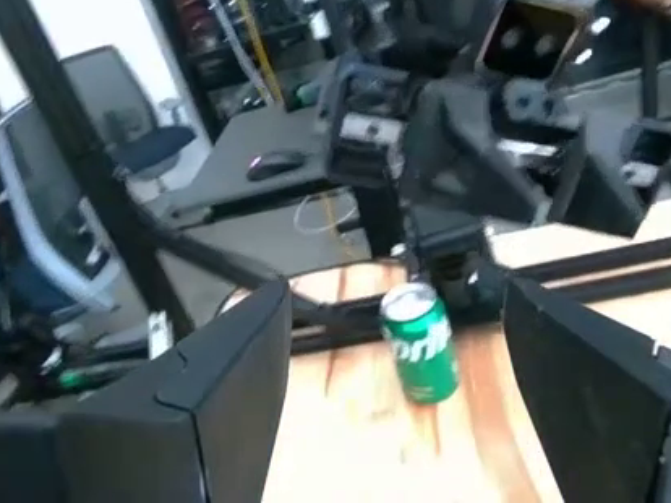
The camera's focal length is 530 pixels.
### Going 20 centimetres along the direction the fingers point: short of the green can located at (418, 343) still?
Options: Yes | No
Yes

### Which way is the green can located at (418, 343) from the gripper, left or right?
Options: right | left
right

